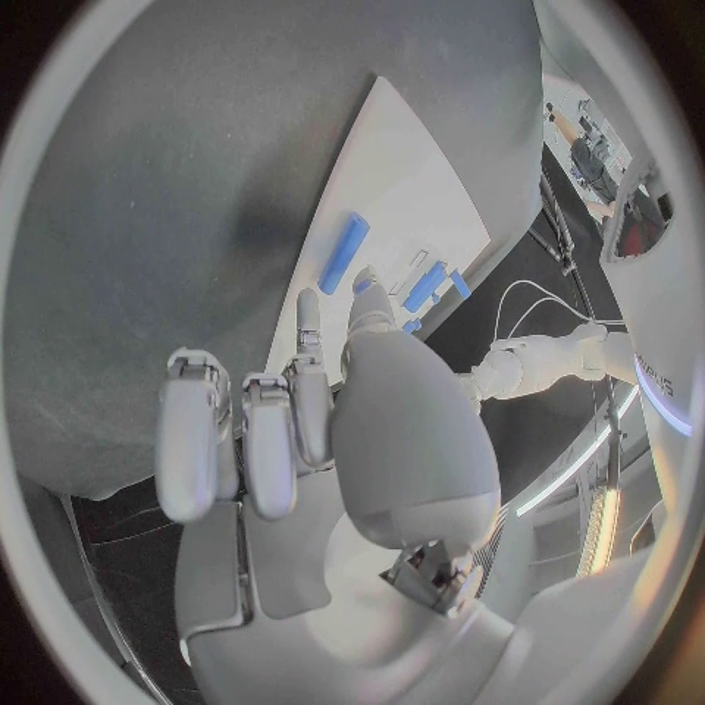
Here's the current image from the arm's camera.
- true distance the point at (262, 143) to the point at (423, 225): 15.3 centimetres.
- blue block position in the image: (345, 251)
